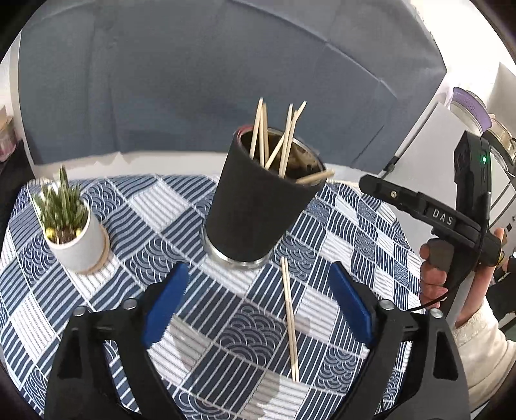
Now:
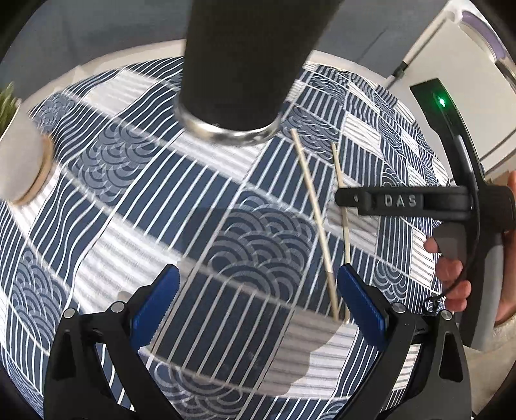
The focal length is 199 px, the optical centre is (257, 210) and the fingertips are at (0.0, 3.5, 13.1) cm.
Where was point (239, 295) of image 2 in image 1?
[235, 360]
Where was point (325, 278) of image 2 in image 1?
[288, 355]
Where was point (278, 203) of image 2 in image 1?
[263, 311]
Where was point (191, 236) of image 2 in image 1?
[210, 326]
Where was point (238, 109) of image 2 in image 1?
[246, 243]
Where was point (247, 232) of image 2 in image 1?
[243, 327]
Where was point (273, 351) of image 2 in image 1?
[251, 392]
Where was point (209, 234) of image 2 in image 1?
[221, 325]
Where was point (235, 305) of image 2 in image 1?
[232, 365]
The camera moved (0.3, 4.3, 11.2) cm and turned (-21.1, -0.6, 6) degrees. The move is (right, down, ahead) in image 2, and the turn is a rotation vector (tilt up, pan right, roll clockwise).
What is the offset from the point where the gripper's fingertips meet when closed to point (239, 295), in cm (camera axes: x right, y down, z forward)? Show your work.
Match in image 1: (235, 360)
Lens distortion: too large to triangulate
Estimated depth: about 12.8 cm
Right of the camera: about -1.2 cm
Down from the camera: about 5.9 cm
Offset = (right, down, depth) - fingertips = (-1.2, 5.9, 12.8) - (0.0, 3.5, 13.1) = (-1.2, 2.4, -0.3) cm
Between the fingers? no
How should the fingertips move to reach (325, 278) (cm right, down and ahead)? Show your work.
Match in image 1: (288, 355)
Lens distortion: too large to triangulate
Estimated depth: about 15.1 cm
Right of the camera: about 5.6 cm
Down from the camera: about 5.7 cm
Offset = (right, down, depth) - fingertips = (5.6, 5.7, 15.1) - (0.0, 3.5, 13.1) = (5.6, 2.2, 2.0) cm
Between the fingers? no
